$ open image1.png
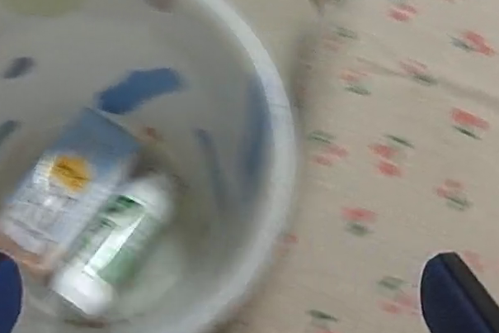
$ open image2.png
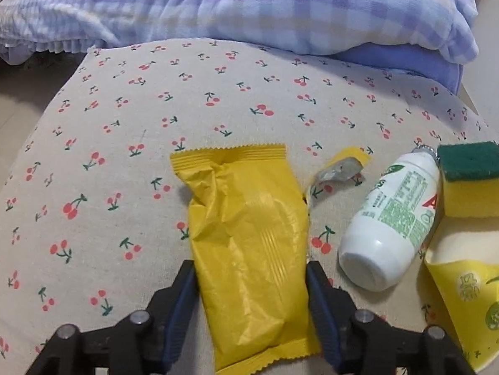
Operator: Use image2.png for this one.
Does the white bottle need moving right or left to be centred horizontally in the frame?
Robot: left
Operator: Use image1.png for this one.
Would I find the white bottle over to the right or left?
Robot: left
